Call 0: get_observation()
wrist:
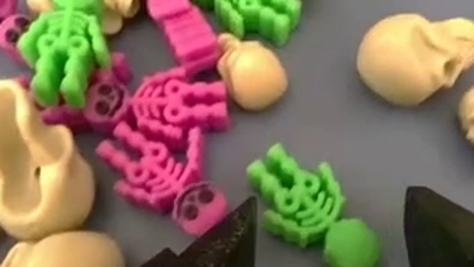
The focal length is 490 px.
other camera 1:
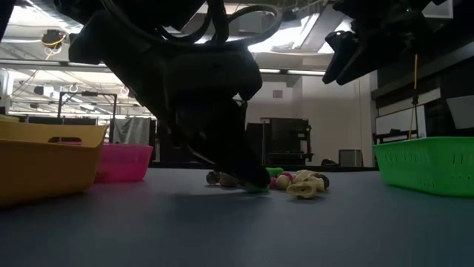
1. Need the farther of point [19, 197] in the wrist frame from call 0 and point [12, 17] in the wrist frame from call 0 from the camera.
point [12, 17] in the wrist frame from call 0
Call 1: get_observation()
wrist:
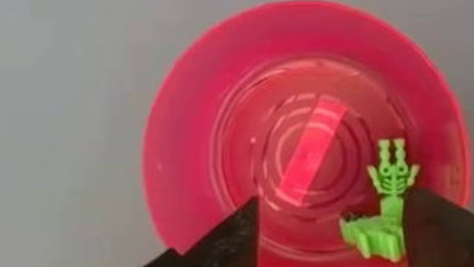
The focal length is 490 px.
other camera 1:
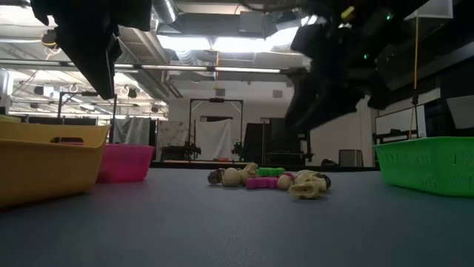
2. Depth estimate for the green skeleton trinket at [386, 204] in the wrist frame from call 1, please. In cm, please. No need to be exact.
approx. 19 centimetres
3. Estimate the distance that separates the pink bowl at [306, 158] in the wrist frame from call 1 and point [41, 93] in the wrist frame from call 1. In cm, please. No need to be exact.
approx. 14 centimetres
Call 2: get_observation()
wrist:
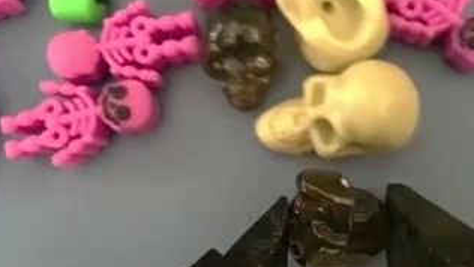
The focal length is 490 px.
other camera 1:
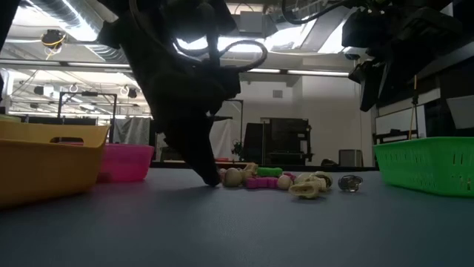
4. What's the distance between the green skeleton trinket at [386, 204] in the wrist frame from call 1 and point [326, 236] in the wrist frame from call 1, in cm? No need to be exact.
approx. 3 centimetres
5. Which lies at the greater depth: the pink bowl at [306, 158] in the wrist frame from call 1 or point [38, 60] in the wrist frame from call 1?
point [38, 60] in the wrist frame from call 1
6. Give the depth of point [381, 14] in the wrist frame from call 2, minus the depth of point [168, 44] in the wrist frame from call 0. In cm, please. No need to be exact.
-3 centimetres
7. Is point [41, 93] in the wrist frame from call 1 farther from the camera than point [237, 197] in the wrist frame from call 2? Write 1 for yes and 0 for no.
1
